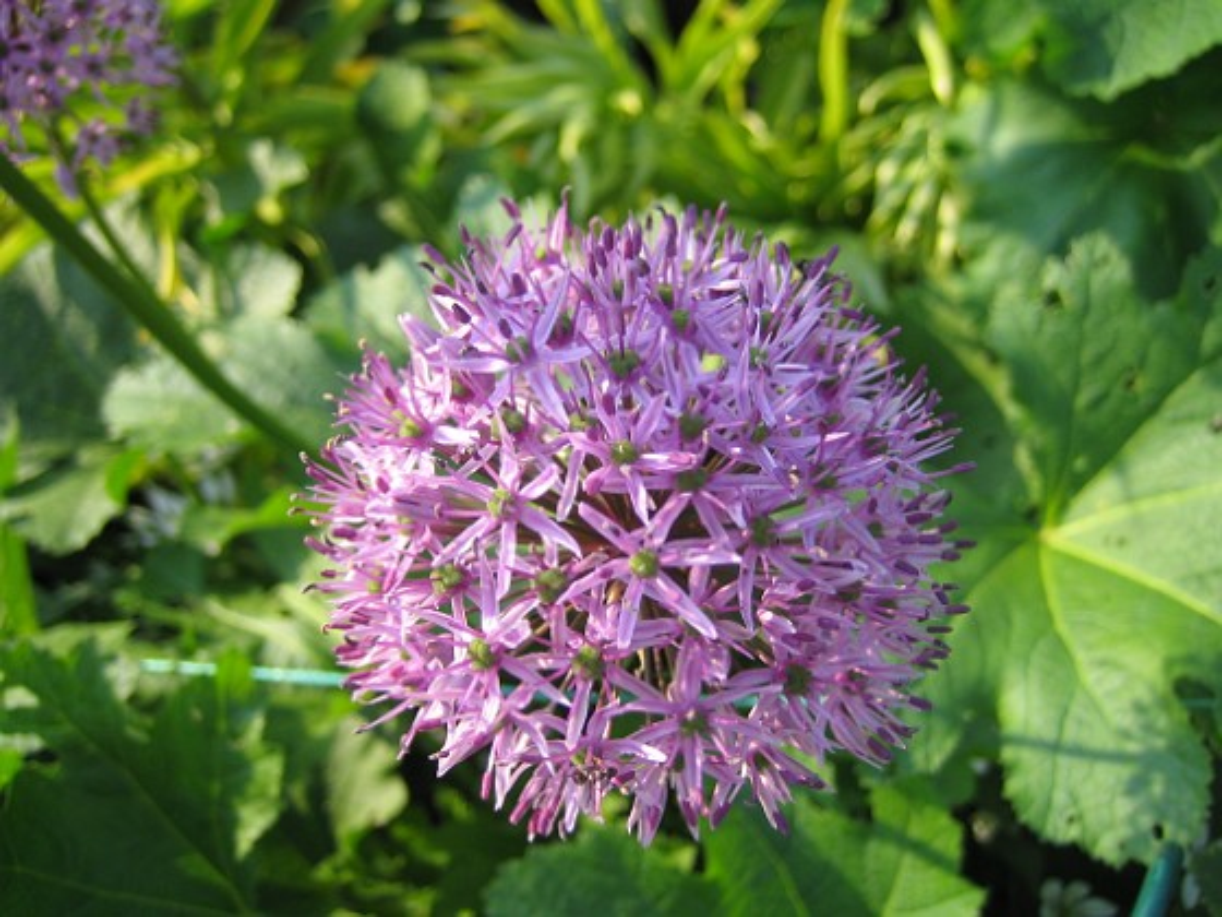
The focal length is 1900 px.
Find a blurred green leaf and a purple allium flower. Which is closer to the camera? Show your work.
Blurred green leaf: pixel (249, 365), depth ≈ 46.2 cm
Purple allium flower: pixel (638, 520), depth ≈ 32.4 cm
Compare the depths: 32.4 < 46.2
Closer: purple allium flower
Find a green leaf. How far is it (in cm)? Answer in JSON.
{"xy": [1089, 173], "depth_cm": 45.6}
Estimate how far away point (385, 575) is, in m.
0.32
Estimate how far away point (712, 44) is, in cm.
56.7
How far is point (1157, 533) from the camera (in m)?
0.40
